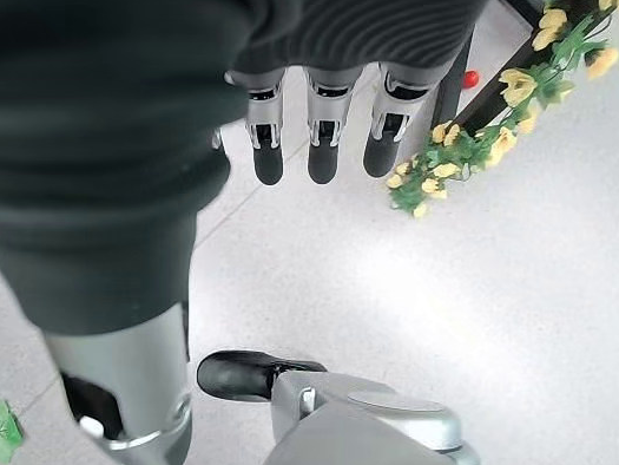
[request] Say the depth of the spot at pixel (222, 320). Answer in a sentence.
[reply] From the viewpoint of this photo, the spot at pixel (222, 320) is 51.7 centimeters away.
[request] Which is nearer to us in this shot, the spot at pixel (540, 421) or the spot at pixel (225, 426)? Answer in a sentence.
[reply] When the spot at pixel (540, 421) and the spot at pixel (225, 426) are compared by distance to the camera, the closer is the spot at pixel (225, 426).
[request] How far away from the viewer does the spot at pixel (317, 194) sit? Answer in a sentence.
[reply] The distance between the lens and the spot at pixel (317, 194) is 60.7 centimeters.
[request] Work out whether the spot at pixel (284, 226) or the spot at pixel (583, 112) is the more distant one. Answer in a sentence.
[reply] When the spot at pixel (284, 226) and the spot at pixel (583, 112) are compared by camera distance, the farther is the spot at pixel (583, 112).
